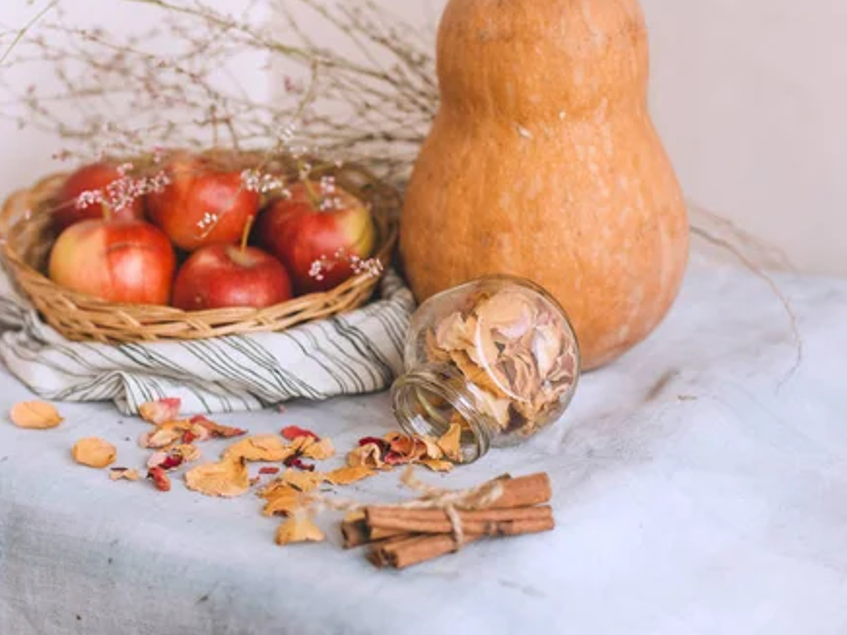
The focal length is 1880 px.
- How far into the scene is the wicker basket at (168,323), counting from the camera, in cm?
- Approximately 107.6 cm.
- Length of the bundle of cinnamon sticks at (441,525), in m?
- Approximately 0.101 m.
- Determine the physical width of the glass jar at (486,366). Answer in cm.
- Approximately 9.2 cm.
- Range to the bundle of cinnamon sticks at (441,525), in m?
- Approximately 0.901 m.
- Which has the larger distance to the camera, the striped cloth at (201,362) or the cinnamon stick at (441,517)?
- The striped cloth.
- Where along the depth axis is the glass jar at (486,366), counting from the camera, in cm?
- Approximately 99.9 cm.
